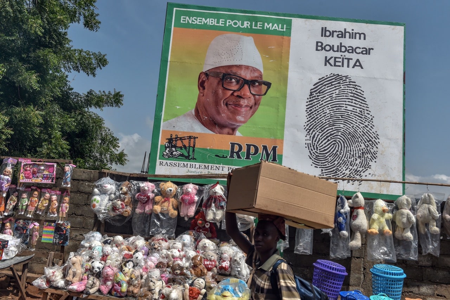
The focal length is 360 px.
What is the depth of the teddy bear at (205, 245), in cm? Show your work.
Endpoints: (196, 246), (217, 246)
Actual size ≈ 33.1 cm
Size in pixels = 217 − 196 = 21 px
Depth = focal length × actual size / size in pixels = 360 × 33.1 / 21 = 567.4 cm
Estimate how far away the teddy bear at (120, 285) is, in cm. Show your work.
Endpoints: (120, 271), (116, 296)
Actual size ≈ 34.7 cm
Size in pixels = √((120 − 116)² + (296 − 271)²) = 25 px
Depth = focal length × actual size / size in pixels = 360 × 34.7 / 25 = 499.7 cm
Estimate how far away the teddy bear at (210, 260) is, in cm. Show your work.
Endpoints: (209, 251), (209, 271)
Actual size ≈ 30.3 cm
Size in pixels = 271 − 251 = 20 px
Depth = focal length × actual size / size in pixels = 360 × 30.3 / 20 = 545.4 cm
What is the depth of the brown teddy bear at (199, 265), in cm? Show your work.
Endpoints: (198, 254), (198, 277)
Actual size ≈ 33.4 cm
Size in pixels = 277 − 254 = 23 px
Depth = focal length × actual size / size in pixels = 360 × 33.4 / 23 = 522.8 cm
